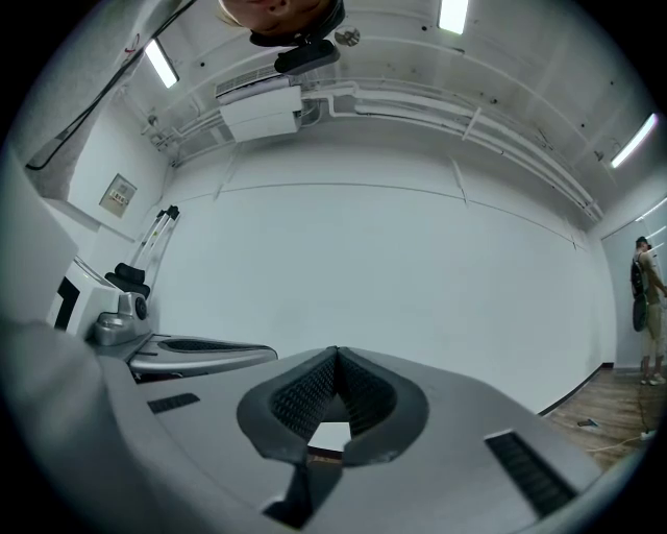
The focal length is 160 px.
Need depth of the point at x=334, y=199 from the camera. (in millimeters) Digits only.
1206
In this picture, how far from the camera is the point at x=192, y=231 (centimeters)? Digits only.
125.1
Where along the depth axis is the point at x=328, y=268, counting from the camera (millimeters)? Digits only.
1045
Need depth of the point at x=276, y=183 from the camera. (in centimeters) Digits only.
131.3
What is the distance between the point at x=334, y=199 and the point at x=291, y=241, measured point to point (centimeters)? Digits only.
47.8
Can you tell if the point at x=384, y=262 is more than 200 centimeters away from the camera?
no
